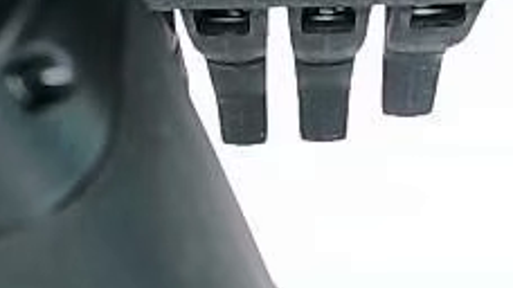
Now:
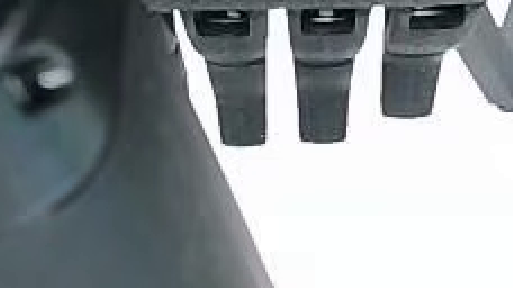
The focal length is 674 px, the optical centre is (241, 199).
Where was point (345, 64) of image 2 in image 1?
on the gripper
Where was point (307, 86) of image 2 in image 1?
on the gripper
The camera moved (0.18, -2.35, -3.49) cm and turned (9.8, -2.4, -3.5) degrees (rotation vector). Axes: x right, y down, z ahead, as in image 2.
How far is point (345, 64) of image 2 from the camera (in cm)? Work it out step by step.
Match in image 1: it moves with the camera, so can't triangulate
Depth by eye ~ 15.3 cm
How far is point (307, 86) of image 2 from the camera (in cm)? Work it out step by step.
Match in image 1: it moves with the camera, so can't triangulate
Depth by eye ~ 16.1 cm
